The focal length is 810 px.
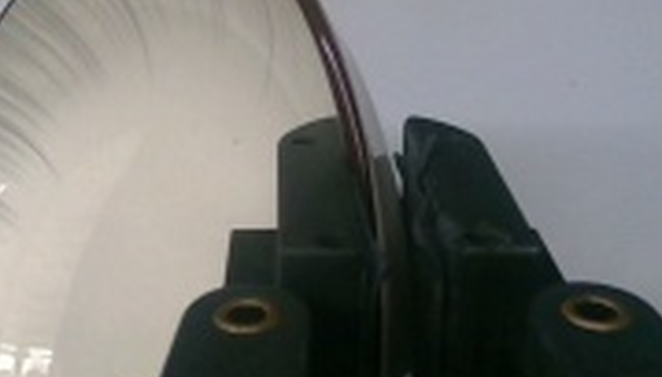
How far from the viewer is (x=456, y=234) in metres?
0.08

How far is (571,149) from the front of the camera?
0.28 metres

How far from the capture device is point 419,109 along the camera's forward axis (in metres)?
0.31

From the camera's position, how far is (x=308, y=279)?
7.8 centimetres

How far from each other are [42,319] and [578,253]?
0.529 ft

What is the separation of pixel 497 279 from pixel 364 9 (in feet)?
0.94

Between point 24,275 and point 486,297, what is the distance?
164 millimetres

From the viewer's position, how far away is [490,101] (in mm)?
304

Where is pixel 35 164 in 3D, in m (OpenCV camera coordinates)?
(-0.077, -0.006, 0.207)

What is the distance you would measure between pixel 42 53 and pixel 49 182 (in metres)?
0.03

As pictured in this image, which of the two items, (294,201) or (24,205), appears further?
(24,205)

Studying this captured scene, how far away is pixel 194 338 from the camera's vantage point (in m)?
0.07

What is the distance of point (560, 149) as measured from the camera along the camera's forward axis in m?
0.28

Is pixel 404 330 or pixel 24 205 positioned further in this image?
pixel 24 205

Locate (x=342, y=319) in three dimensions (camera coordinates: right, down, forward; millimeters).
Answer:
(1, 12, 78)

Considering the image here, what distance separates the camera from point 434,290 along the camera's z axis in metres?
0.08

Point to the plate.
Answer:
(134,245)
